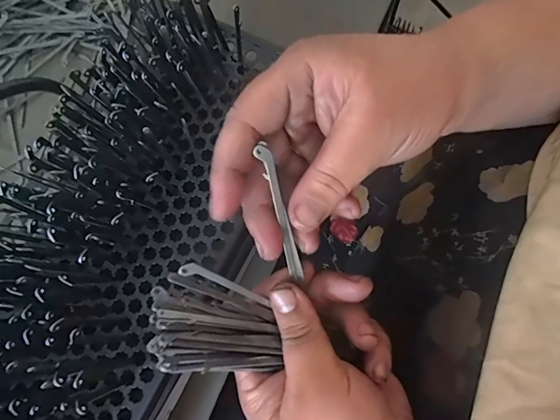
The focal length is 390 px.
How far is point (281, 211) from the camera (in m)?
0.19
